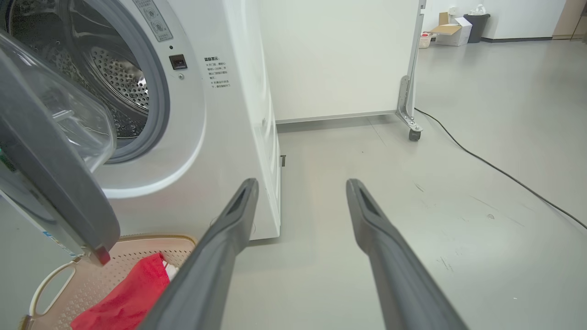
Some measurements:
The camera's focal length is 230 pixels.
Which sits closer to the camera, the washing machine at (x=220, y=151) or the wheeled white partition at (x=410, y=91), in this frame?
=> The washing machine, it seems.
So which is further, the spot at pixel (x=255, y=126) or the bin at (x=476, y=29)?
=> It would be the bin at (x=476, y=29).
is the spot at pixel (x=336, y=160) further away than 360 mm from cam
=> yes
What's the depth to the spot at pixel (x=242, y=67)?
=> It's about 34.4 cm away.
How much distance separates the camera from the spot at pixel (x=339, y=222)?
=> Maybe 64.3 cm.
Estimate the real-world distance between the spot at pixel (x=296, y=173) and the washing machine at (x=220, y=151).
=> Just about 47.0 cm.
